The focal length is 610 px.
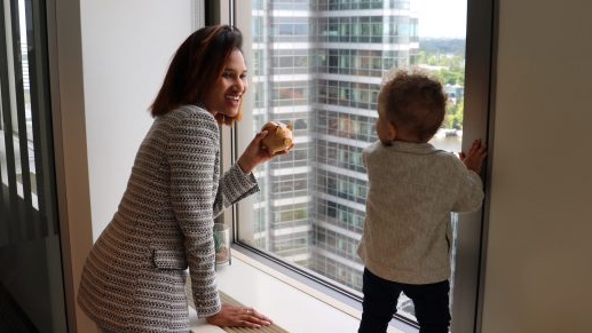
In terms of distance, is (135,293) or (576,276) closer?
(576,276)

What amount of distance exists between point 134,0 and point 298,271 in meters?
1.00

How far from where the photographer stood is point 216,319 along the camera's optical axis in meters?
1.53

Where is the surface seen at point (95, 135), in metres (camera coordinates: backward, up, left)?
(-1.92, 0.10, 0.63)

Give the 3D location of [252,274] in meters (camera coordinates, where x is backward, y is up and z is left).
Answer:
(-1.98, -0.35, 0.14)

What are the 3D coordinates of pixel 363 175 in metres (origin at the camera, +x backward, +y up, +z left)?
(-1.76, -0.03, -0.19)

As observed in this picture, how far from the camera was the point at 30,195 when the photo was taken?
1.97 m

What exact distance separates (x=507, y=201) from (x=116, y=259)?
0.84m

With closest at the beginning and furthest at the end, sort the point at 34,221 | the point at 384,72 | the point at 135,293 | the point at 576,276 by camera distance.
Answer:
the point at 576,276 → the point at 135,293 → the point at 384,72 → the point at 34,221

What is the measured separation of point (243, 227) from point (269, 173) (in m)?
0.26

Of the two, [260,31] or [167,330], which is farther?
[260,31]

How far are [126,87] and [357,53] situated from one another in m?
0.75

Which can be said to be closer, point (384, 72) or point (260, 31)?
point (384, 72)

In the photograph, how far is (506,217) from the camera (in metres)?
1.17

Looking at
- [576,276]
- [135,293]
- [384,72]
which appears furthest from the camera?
[384,72]

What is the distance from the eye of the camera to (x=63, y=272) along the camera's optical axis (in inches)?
81.3

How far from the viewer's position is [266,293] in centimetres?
183

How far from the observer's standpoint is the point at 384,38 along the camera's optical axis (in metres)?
1.62

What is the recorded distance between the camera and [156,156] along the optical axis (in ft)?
4.40

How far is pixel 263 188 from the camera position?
217 centimetres

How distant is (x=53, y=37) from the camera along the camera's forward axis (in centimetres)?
185

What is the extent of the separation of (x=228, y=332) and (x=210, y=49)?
69cm

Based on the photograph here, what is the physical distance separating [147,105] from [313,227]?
68 cm
